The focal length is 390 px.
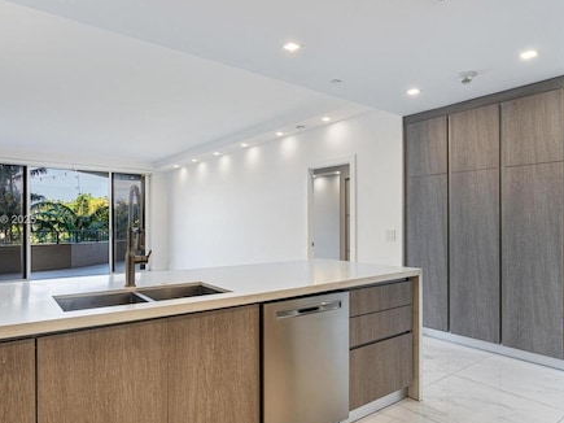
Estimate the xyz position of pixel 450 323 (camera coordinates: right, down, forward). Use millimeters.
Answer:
(1796, 1198, 4062)

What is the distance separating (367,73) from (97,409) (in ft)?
9.66

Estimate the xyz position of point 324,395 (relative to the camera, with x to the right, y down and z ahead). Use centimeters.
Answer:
(24, 102, 211)

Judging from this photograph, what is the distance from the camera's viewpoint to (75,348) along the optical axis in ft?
4.58

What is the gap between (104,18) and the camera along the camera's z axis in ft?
7.68

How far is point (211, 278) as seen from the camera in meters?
2.29

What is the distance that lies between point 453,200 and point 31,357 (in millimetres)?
3867

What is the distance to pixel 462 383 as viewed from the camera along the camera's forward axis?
302cm

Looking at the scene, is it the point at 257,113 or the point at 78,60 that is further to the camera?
the point at 257,113

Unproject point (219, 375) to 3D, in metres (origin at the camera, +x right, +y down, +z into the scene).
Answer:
(-0.28, 0.75, 1.74)

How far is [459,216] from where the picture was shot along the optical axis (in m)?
3.99

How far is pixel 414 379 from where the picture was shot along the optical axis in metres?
2.68

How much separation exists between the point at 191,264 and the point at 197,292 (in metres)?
6.90

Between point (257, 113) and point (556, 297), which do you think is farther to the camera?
point (257, 113)

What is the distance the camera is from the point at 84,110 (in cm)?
531

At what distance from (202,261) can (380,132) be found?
5064 mm

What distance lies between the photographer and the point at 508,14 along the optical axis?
7.59 feet

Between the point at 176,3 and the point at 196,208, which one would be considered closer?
the point at 176,3

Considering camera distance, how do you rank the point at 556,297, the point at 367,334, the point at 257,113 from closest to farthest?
the point at 367,334
the point at 556,297
the point at 257,113

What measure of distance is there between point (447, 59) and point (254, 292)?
2341mm

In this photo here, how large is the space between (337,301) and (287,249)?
3814 mm

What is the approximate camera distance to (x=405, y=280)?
8.73 ft

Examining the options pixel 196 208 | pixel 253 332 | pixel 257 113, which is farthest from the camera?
pixel 196 208
